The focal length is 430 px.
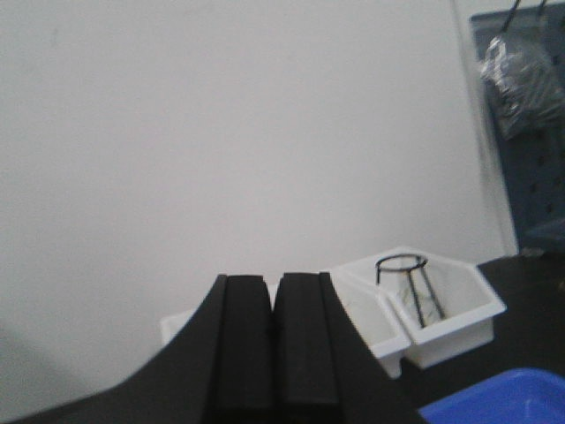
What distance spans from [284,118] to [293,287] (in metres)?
0.741

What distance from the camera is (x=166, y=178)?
76.6cm

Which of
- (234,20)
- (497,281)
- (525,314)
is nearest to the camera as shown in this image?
(525,314)

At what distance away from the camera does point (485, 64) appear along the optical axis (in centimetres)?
92.1

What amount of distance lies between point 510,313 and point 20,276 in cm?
80.6

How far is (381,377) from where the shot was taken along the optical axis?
0.251 ft

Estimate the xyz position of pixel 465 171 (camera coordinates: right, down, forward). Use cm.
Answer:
(42.4, -4.9, 94.9)

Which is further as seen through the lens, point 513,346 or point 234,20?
point 234,20

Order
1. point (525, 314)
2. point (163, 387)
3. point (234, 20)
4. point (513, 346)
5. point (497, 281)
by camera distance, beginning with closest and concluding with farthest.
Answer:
point (163, 387)
point (513, 346)
point (525, 314)
point (234, 20)
point (497, 281)

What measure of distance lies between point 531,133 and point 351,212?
0.453m

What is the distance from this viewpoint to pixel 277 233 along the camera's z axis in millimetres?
828

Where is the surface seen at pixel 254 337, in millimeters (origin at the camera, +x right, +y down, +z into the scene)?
(-4, 30, 90)

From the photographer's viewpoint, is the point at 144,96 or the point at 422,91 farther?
the point at 422,91

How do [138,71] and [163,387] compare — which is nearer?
[163,387]

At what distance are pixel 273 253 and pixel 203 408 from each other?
76.6cm

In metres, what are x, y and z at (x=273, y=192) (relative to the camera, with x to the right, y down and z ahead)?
(0.003, -0.004, 0.823)

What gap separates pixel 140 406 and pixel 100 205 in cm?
72.4

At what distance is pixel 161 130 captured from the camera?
76.1 centimetres

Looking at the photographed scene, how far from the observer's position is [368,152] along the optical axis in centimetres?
87.9

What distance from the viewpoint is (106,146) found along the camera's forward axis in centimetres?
73.7

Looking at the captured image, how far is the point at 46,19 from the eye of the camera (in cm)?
70.5

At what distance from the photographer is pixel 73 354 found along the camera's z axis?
2.403 ft

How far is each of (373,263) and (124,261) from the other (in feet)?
1.466
